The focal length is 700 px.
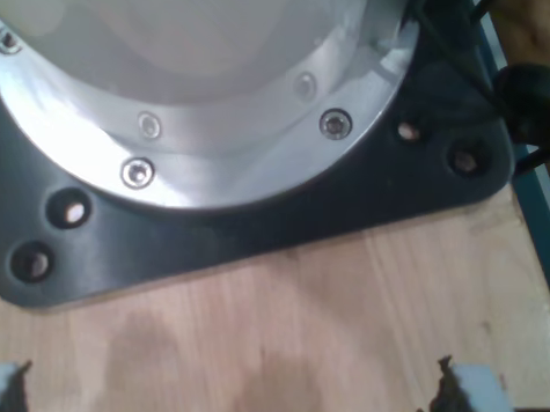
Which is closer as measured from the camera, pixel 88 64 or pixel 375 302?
pixel 88 64

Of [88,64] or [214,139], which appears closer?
[88,64]

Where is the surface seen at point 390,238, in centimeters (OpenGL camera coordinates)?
(3.2, -0.9, -19.7)

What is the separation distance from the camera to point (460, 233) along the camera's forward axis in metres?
0.20

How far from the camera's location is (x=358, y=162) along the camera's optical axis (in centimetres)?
19.6

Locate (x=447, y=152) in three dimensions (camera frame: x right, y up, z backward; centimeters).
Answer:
(4.8, 1.5, -19.7)

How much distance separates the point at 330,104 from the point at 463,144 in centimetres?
4.0

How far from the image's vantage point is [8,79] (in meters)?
0.19

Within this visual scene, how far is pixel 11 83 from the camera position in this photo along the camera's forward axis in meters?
0.19

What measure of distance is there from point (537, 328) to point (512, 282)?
0.044 feet

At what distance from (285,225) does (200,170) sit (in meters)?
0.03

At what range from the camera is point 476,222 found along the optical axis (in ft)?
0.65

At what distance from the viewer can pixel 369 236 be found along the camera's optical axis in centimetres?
19.7

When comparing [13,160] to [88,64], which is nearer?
[88,64]

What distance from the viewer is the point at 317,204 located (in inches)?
7.65

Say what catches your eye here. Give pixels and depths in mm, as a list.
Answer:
- black base plate [227, 236]: 193 mm
- wooden table [261, 346]: 191 mm

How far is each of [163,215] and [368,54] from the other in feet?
0.23

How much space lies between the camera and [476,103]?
19.9 cm
